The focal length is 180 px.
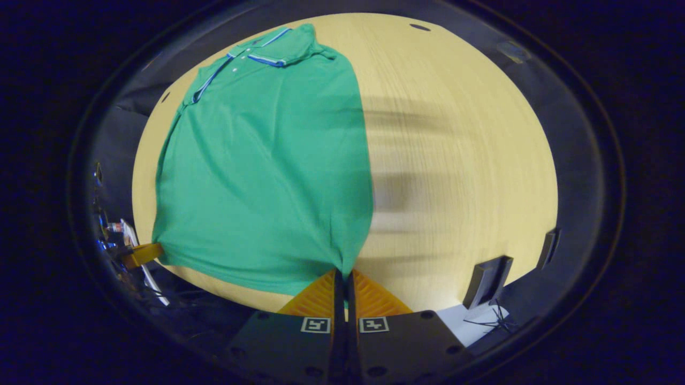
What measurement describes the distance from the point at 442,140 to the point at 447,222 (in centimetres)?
8.9

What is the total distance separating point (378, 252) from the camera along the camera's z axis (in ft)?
0.481

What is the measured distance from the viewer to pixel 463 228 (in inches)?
5.35

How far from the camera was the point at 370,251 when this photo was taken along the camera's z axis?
0.484ft

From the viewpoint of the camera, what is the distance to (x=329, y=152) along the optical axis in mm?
150

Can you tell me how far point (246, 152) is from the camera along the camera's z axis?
0.156m

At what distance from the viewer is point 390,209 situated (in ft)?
0.476

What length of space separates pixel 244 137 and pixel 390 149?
0.154m

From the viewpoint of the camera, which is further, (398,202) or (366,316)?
(398,202)

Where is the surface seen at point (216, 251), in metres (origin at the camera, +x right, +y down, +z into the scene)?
(-0.159, 0.077, 0.160)

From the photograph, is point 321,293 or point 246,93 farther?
point 246,93

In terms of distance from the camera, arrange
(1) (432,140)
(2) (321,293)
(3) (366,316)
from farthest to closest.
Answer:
(1) (432,140), (2) (321,293), (3) (366,316)

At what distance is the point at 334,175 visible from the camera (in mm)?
149

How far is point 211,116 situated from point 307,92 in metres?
0.151

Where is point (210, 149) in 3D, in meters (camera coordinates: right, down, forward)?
(-0.169, -0.068, 0.159)

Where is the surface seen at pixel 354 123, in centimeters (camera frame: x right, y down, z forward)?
(1.0, -7.9, 14.8)

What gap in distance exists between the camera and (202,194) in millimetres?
161

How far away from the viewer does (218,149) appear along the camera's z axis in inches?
6.25

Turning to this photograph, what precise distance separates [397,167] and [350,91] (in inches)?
4.19

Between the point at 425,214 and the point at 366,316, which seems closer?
the point at 366,316

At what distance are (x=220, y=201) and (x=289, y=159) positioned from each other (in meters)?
0.101

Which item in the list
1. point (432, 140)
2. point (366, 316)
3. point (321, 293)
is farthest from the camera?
point (432, 140)

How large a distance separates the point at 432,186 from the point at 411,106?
0.096m
